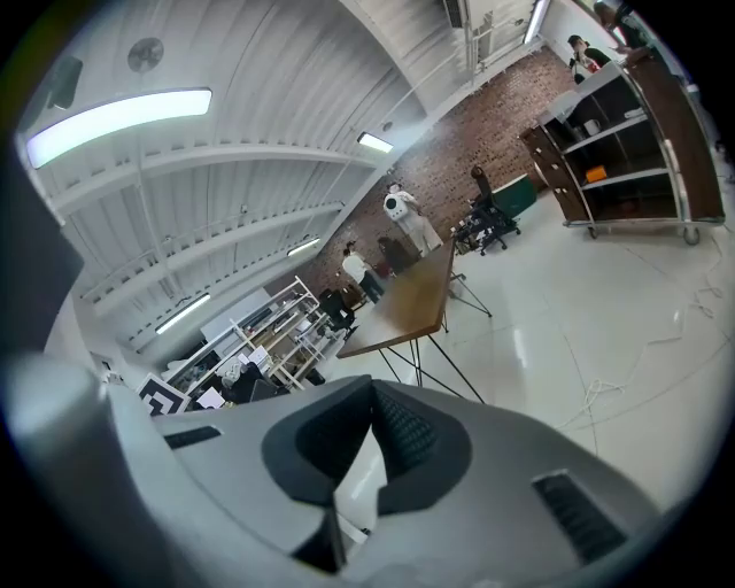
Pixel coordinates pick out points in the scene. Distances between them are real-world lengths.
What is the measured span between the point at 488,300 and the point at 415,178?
300.6 cm

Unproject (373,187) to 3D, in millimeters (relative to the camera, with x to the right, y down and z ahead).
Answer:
(56, -2400, 3637)

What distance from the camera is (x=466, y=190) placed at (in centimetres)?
280.6

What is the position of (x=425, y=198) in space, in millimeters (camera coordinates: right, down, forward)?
(1125, -1954, 3263)

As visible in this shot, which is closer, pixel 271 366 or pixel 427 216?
pixel 271 366

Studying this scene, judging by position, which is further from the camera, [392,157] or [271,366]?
[392,157]

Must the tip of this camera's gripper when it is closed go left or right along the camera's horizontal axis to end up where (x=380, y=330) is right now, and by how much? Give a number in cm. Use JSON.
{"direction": "right", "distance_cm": 4.5}

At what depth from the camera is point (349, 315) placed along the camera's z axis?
3.071 m

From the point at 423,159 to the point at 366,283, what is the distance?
274.7 centimetres

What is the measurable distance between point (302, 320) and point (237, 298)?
5.168 feet

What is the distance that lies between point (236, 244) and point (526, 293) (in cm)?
390.3

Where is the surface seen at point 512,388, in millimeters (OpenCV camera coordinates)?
(700, 480, 649)

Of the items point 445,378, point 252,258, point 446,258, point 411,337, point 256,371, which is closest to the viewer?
point 411,337

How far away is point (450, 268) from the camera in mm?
733

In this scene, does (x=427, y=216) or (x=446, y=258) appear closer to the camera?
(x=446, y=258)

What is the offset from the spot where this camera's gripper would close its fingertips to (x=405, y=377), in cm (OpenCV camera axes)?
(29.3, 65.4, 122.6)

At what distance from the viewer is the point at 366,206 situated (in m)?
3.960

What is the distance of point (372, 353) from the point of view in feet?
7.047

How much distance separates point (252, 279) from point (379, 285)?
2.982 metres

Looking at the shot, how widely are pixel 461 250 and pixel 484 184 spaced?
51.27 inches

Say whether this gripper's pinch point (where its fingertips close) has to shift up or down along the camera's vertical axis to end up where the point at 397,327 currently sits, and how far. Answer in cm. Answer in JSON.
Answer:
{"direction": "down", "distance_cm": 7.2}

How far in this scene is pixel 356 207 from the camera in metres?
4.092

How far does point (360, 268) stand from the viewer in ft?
10.766

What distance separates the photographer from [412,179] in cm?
317.6

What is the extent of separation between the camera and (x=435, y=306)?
1.692ft

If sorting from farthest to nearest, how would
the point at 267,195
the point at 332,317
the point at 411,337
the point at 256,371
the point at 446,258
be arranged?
the point at 332,317 > the point at 267,195 > the point at 256,371 > the point at 446,258 > the point at 411,337

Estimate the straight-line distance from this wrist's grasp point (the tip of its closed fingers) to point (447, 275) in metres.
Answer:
0.648
